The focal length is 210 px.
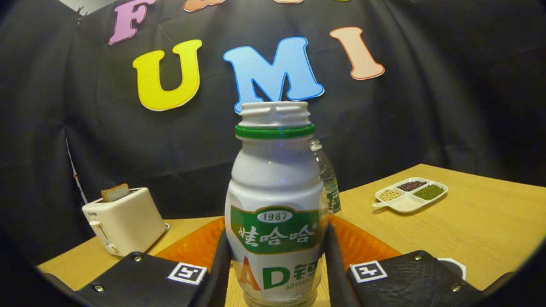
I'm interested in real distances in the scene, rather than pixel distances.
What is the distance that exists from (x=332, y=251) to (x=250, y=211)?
4.9 cm

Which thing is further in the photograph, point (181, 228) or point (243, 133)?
point (181, 228)

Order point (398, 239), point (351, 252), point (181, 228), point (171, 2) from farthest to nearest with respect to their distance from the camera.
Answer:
1. point (171, 2)
2. point (181, 228)
3. point (398, 239)
4. point (351, 252)

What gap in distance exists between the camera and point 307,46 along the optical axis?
2.435 ft

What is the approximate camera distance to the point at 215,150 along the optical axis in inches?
28.45

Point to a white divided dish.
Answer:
(409,193)

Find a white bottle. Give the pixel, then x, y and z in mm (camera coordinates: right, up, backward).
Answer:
(275,213), at (1, -31, -91)

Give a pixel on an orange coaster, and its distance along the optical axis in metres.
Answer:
[189, 246], 0.097 metres

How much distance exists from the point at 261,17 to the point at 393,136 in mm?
817

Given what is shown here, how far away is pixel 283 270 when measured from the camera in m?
0.098

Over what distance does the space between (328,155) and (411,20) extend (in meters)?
0.878

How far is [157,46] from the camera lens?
0.676 meters

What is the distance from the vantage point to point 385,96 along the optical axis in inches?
30.24

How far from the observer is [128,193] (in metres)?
0.451

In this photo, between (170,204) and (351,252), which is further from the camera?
(170,204)

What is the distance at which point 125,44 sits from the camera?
643 mm

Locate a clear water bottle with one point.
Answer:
[328, 182]

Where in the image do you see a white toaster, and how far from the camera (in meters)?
[123, 219], 0.340 meters

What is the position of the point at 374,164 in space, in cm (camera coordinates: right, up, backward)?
(40.5, -6.1, -77.4)

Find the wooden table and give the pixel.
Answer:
(506, 219)

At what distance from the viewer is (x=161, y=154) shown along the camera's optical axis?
2.285ft

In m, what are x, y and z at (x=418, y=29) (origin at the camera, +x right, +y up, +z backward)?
(0.690, 0.651, -0.636)

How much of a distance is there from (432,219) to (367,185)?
0.866 feet
